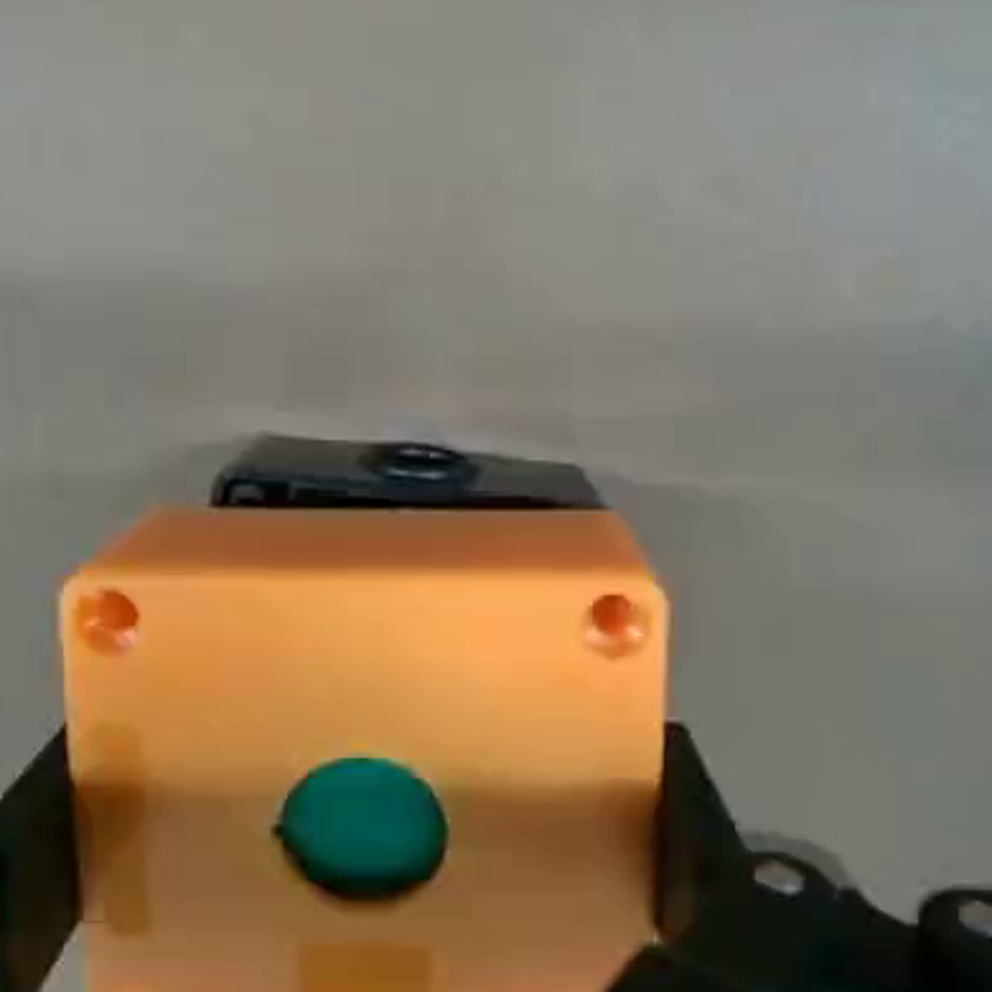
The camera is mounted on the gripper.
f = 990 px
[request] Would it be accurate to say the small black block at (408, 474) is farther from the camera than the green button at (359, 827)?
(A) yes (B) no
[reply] A
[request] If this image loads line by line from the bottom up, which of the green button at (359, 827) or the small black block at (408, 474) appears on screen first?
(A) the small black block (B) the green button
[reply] B
